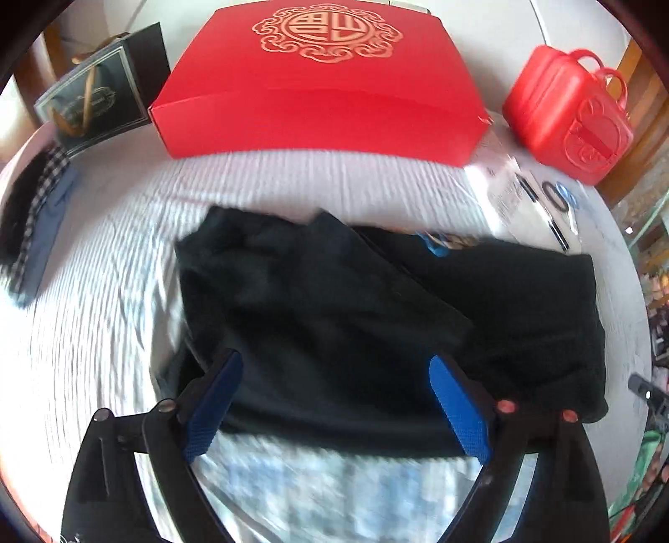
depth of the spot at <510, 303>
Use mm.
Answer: 197 mm
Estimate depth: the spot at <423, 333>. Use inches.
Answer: 6.7 in
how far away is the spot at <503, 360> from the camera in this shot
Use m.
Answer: 0.174 m
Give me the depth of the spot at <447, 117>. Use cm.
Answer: 21.3 cm
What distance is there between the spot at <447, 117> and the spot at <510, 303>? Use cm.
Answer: 20.3 cm
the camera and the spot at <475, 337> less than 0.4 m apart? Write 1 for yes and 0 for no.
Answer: 1
